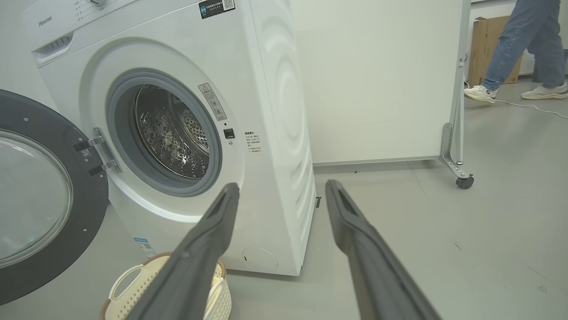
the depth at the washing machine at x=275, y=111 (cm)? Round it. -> Around 49 centimetres
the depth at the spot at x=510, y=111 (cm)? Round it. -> Around 155 centimetres
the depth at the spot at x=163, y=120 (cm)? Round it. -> Around 65 centimetres
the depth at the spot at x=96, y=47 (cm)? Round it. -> Around 46 centimetres
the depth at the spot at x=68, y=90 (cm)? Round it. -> Around 53 centimetres
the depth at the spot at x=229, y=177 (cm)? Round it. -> Around 55 centimetres
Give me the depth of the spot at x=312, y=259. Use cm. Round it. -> Around 71 centimetres
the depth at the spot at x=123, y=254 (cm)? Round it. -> Around 91 centimetres
